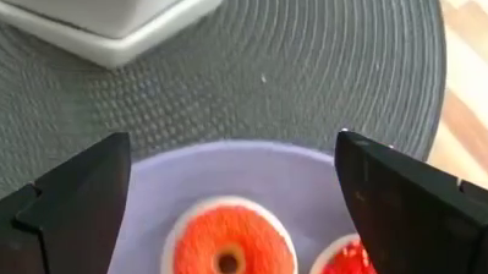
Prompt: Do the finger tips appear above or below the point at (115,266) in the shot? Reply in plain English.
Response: In the shot, the finger tips are above the point at (115,266).

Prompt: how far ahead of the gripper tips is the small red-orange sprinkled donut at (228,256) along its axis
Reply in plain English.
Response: The small red-orange sprinkled donut at (228,256) lies ahead of the gripper tips, along the gripper axis, by 0.015 m.

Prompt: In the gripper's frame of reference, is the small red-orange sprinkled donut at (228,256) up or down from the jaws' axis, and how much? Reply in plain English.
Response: For the arm to point straight at the small red-orange sprinkled donut at (228,256), its up/down shift in gripper coordinates is 0.054 m down.

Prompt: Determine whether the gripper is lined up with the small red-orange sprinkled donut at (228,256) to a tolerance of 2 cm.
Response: No

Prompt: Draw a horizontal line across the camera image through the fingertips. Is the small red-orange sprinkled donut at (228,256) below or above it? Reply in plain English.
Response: The small red-orange sprinkled donut at (228,256) appears below the fingertips in the camera image.

